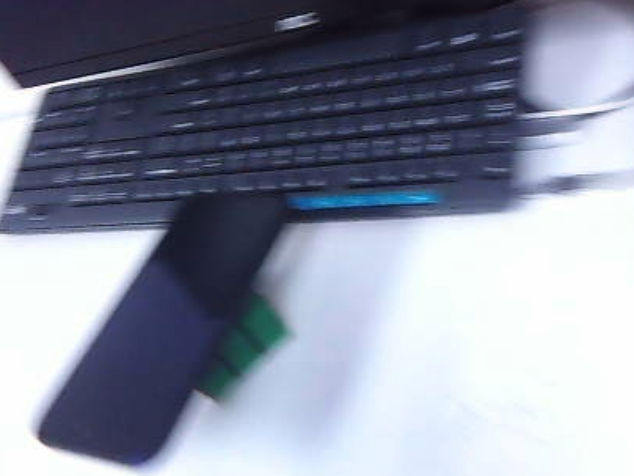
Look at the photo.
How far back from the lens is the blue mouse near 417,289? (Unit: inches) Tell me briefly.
No blue mouse in view, so I can't say.

Find a phone and give the pixel.
163,325

For this image, determine the depth of the surface at 389,259. (Unit: inches) Tell me briefly.
Estimated at 17.0 in.

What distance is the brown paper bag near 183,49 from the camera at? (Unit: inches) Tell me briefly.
This photo doesn't show any brown paper bag.

What's the 3D distance the surface at 513,406 to the surface at 617,357? (Unit: inches) Tell me briefly.
~2.1 in

